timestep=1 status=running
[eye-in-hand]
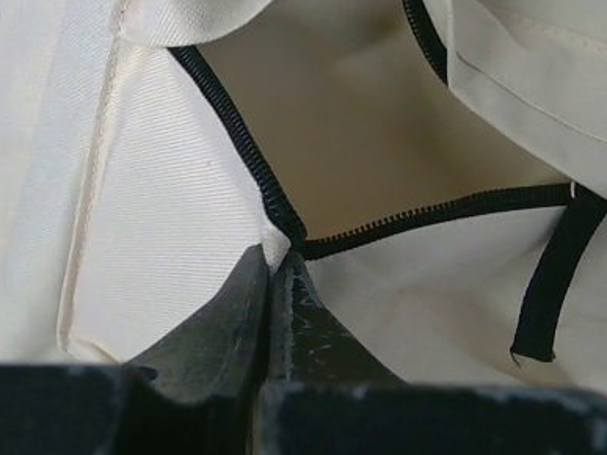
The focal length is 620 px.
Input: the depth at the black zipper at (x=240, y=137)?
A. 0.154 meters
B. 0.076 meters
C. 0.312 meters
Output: A
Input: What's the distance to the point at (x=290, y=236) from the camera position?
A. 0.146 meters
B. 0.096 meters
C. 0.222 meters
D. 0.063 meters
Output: A
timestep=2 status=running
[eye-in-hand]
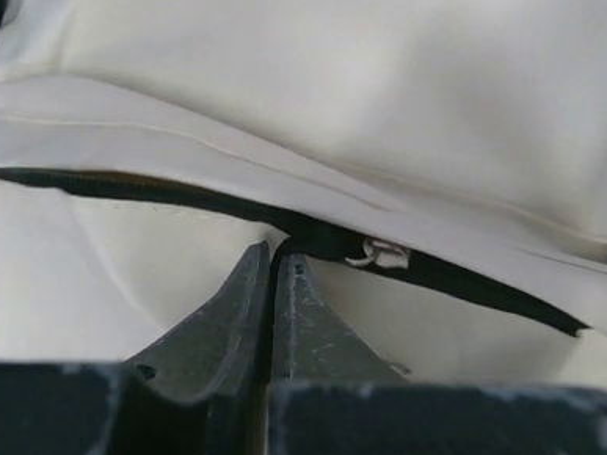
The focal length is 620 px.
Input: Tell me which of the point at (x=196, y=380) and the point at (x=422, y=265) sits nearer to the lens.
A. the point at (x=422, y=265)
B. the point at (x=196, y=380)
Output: B
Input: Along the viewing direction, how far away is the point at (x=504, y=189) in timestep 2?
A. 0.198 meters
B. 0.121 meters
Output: A
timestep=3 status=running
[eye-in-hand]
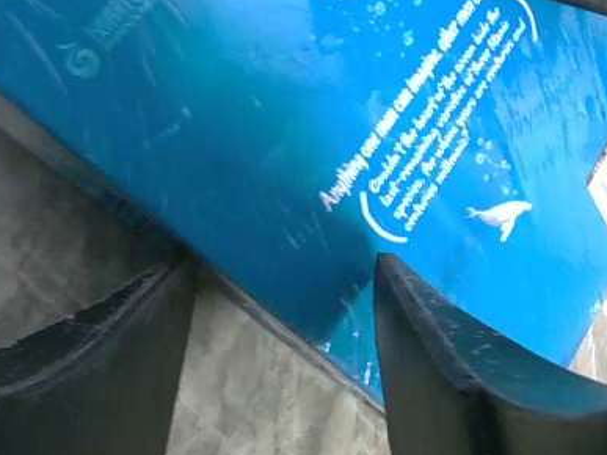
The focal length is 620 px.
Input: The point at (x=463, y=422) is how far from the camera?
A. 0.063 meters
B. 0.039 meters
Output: A
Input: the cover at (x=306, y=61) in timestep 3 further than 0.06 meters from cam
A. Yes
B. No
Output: A
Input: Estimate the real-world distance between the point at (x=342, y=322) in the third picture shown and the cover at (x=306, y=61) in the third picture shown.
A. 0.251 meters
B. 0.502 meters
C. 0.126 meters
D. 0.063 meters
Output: D
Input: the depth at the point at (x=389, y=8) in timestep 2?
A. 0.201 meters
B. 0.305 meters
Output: A
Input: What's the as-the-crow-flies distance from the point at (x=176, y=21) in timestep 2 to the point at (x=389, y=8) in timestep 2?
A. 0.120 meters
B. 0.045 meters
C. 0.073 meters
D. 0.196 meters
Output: C
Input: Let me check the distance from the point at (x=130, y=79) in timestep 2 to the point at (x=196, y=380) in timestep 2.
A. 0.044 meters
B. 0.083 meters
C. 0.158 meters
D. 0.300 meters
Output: C
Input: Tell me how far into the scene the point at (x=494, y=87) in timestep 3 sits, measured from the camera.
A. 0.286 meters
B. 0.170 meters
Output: B
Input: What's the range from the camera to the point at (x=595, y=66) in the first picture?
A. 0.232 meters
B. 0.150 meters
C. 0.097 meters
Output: A
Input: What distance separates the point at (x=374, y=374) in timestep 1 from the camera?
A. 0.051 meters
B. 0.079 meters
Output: B
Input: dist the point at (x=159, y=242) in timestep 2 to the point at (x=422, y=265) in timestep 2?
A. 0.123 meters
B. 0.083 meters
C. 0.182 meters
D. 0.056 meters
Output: B
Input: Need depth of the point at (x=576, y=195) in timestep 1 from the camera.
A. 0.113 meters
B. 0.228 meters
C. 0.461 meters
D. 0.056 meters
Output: B
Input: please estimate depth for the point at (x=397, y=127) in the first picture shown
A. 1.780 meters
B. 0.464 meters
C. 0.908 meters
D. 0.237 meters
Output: D
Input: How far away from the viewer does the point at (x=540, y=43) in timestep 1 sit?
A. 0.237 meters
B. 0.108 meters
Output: A
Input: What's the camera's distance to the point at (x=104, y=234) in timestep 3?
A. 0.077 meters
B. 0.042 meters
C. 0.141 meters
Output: C
